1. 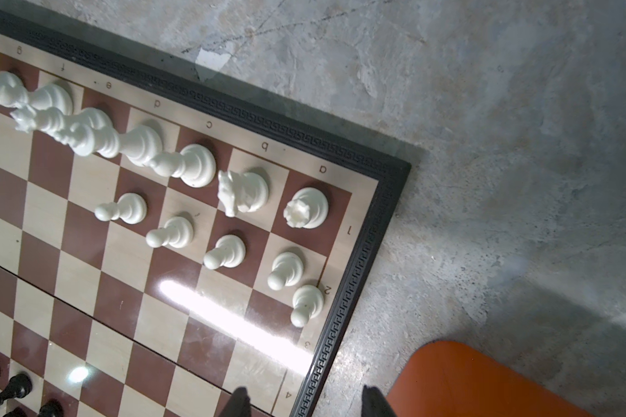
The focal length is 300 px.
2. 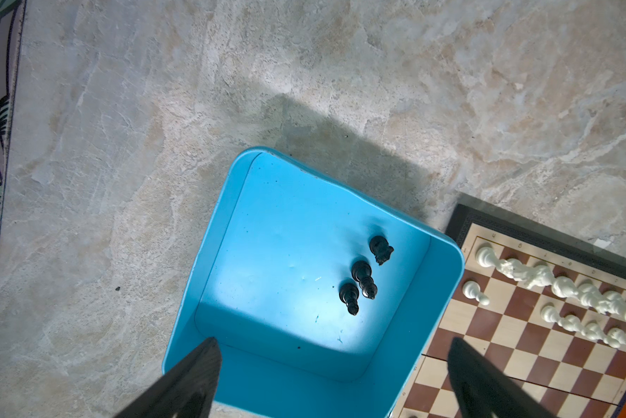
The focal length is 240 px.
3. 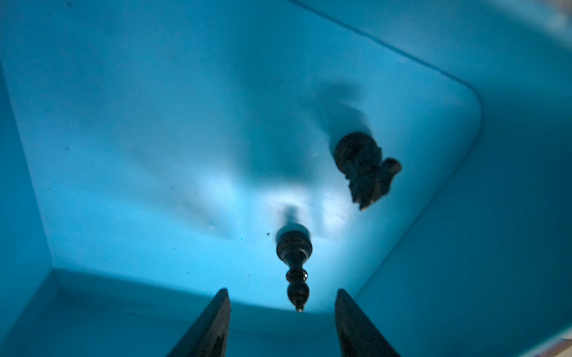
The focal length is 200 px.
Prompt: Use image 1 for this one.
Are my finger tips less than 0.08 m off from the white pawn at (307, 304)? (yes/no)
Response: Yes.

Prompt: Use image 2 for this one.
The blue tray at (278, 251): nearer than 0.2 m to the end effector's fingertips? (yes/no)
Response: Yes.

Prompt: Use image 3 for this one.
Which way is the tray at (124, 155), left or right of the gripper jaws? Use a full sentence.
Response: Relative to the gripper, the tray at (124, 155) is on the left.

